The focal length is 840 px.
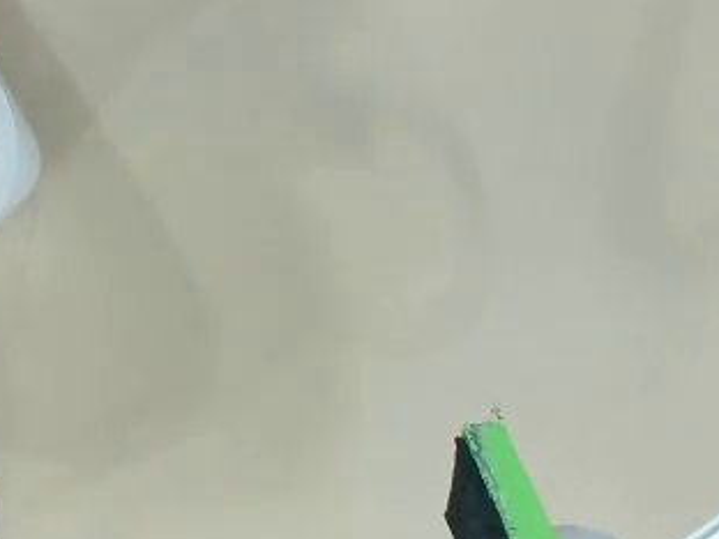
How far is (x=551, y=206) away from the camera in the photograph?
13.18 inches

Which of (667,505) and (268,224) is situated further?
(667,505)

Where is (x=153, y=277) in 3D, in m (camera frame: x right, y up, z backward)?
(-0.082, -0.004, -0.327)

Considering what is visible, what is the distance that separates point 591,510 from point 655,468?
1.33 inches

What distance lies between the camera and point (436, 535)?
1.132ft

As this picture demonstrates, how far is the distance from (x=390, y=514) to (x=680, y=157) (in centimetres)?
19.3

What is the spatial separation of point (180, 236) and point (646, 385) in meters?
0.21

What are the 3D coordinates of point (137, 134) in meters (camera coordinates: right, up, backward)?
(-0.088, 0.054, -0.322)

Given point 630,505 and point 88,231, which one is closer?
point 88,231

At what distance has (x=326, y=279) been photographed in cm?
33.2

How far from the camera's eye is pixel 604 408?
34.4 centimetres

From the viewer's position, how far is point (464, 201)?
1.090ft

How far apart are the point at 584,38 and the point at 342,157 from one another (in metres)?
0.11

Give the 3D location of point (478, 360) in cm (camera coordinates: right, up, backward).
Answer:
(4.9, -3.7, -33.9)

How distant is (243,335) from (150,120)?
3.68 inches

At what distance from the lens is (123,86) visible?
0.32m

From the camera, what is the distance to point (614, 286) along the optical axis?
13.37 inches

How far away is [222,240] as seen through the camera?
32.8 cm

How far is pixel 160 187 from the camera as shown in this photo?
0.32m

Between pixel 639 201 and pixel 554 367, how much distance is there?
7.7 centimetres

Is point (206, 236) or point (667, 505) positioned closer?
point (206, 236)
